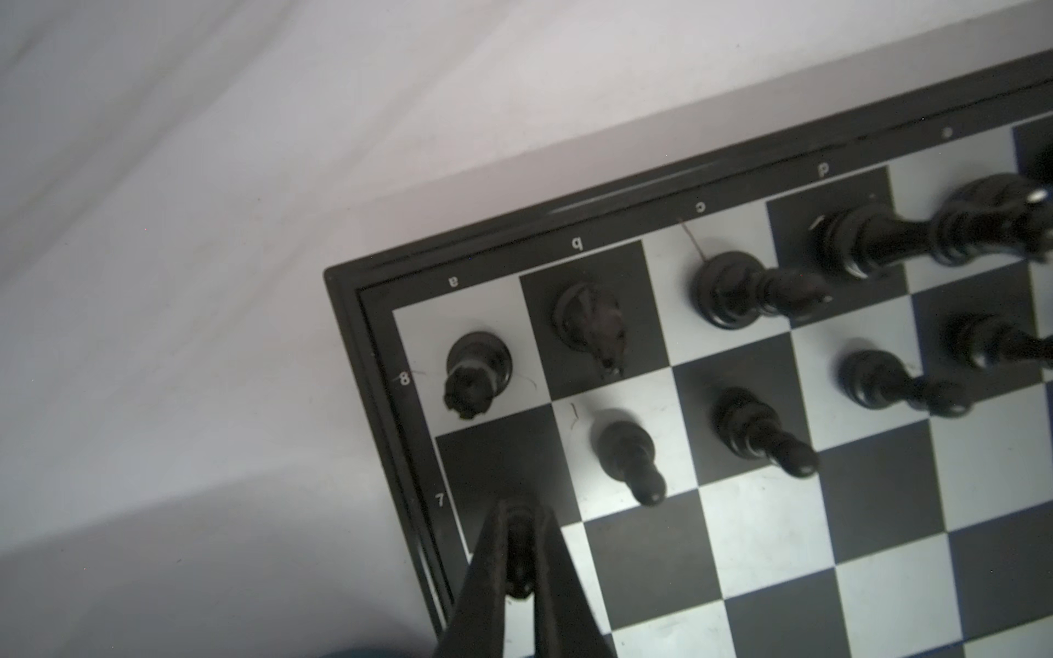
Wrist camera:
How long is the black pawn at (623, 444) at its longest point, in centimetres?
2.3 cm
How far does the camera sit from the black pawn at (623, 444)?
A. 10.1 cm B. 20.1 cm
A
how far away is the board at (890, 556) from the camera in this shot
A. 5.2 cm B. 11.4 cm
B
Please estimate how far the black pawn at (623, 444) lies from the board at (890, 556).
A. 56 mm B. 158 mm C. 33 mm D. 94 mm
D
